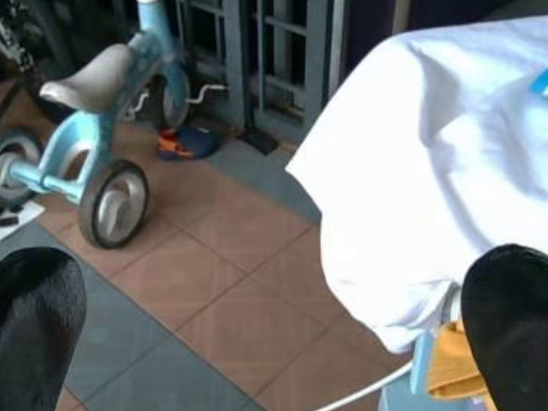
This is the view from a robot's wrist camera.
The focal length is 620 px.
Prompt: Depth-wise, pixel 299,31 or the white garment @ 477,171: which comes first?
Response: The white garment @ 477,171

Prompt: whether pixel 58,225 is farther from the viewer than pixel 180,365
Response: Yes

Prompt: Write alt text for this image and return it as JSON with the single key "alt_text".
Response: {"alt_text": "A gripper's view of white fabric above a tiled floor, with a light blue children's ride-on near a metal gate."}

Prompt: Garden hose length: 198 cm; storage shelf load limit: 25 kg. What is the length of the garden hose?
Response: The garden hose is 198 cm long.

Prompt: What depth would a depth sensor at the camera report for pixel 325,347? No need to be exact.
Response: About 1020 millimeters

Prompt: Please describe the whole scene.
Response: A light blue children's ride-on with a pale seat stands on a tiled floor of brownish and grey tiles, near a dark metal gate with a shoe beside it. A large piece of white fabric fills the right side, with some orange-yellow cloth and a white cord below it. Two dark gripper fingers show at the lower left and right edges.

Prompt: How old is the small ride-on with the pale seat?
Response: Can't tell from the photo.

